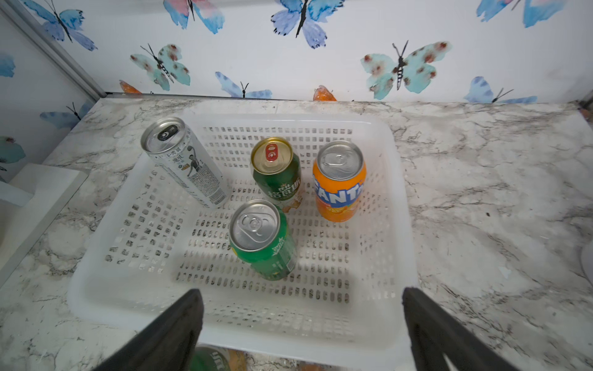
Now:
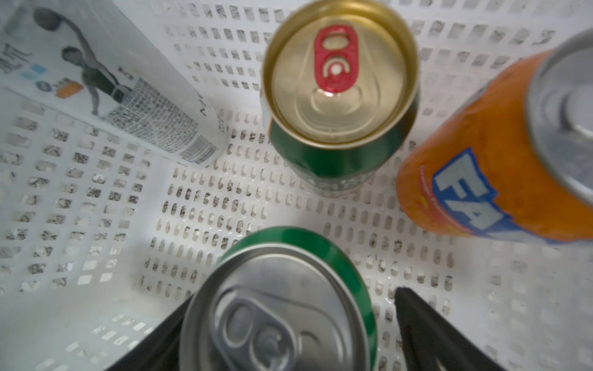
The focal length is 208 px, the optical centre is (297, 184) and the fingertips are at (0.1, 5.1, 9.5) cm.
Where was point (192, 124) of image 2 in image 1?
[217, 182]
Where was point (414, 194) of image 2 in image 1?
[318, 200]
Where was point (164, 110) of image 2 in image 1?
[209, 175]
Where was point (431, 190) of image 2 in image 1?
[317, 194]
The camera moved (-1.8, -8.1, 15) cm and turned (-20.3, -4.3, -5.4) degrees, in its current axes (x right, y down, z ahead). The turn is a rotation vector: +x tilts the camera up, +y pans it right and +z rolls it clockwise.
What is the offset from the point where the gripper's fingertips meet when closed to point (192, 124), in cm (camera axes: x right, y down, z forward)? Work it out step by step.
Same point in image 1: (217, 182)
Lens distortion: small
Corrected for the turn = (217, 182) rotated by (20.3, 4.3, 5.4) degrees = (233, 98)
Shift in x = 233 - 192 = 41 px
Pixels from centre = 233 - 297 = -64 px
Depth = (focal length * move right - pixels from centre * move ahead) / shift = (208 * (-1.8) - (-64) * 15) / 41 = (-374.4 - (-960)) / 41 = 585.6 / 41 = 14.3 cm
Right of the camera ~ -7.3 cm
Down from the camera ~ -3.9 cm
From the fingertips = (right, down, depth) - fingertips = (-7.3, -3.9, 14.3) - (0.1, 5.1, 9.5) = (-7.4, -9.0, 4.8) cm
Would closing now pinch that exact spot? no
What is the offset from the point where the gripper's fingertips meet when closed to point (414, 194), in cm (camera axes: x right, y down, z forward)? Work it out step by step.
Same point in image 1: (318, 200)
Lens distortion: small
Corrected for the turn = (318, 200) rotated by (20.3, 4.3, 5.4) degrees = (337, 127)
Shift in x = 337 - 414 = -77 px
Pixels from centre = 337 - 297 = 40 px
Depth = (focal length * move right - pixels from centre * move ahead) / shift = (208 * (-1.8) - 40 * 15) / (-77) = (-374.4 - 600) / (-77) = -974.4 / (-77) = 12.7 cm
Right of the camera = (x - centre x) * depth / focal length = (414 - 297) * 12.7 / 208 = 7.1 cm
Down from the camera = (y - centre y) * depth / focal length = (194 - 184) * 12.7 / 208 = 0.6 cm
From the fingertips = (right, down, depth) - fingertips = (7.1, 0.6, 12.7) - (0.1, 5.1, 9.5) = (7.0, -4.5, 3.2) cm
Would closing now pinch that exact spot? no
